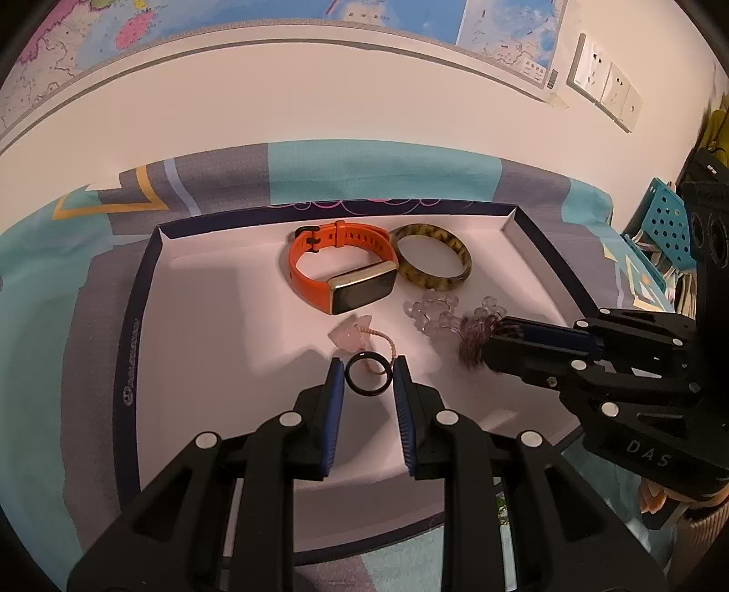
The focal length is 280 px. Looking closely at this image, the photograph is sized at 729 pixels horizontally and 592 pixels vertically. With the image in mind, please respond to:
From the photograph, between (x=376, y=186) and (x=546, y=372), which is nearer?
(x=546, y=372)

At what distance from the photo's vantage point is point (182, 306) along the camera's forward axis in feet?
0.47

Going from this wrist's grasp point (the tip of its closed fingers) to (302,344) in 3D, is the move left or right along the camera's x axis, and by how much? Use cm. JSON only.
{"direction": "left", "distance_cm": 3.4}

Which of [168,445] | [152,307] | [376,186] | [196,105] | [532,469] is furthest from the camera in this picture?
[376,186]

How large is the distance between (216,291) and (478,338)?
157 millimetres

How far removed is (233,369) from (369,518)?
98 millimetres

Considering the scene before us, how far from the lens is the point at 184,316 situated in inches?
5.52

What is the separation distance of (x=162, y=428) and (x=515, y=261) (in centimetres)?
28.1

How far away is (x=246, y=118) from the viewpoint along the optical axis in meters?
0.18

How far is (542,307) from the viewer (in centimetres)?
19.4

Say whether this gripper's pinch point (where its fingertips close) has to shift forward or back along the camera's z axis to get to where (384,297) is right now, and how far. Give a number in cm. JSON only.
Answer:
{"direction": "forward", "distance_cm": 4.2}

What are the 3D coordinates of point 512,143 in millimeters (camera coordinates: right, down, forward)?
(180, -185, 274)

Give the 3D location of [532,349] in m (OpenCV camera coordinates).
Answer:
(0.074, 0.025, 0.108)

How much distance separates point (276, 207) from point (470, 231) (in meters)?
0.16

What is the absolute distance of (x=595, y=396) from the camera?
0.236ft

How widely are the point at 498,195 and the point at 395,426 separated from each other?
0.30 m

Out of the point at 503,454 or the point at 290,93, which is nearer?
the point at 503,454

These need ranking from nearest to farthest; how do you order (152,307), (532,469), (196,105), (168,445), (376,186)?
(532,469)
(168,445)
(152,307)
(196,105)
(376,186)

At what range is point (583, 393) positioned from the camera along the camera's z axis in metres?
0.08

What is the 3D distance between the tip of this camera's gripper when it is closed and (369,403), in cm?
1.9

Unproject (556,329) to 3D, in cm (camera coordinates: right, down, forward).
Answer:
(9.3, 1.7, 11.4)

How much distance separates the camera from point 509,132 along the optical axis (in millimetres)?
261

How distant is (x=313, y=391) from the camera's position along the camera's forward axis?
0.322ft

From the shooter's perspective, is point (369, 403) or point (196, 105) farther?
point (196, 105)

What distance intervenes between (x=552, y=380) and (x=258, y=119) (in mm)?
266

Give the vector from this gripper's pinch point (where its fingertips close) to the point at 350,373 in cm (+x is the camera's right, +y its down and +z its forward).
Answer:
(-0.8, 0.6, 0.9)

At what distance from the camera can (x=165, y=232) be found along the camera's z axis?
0.15 meters
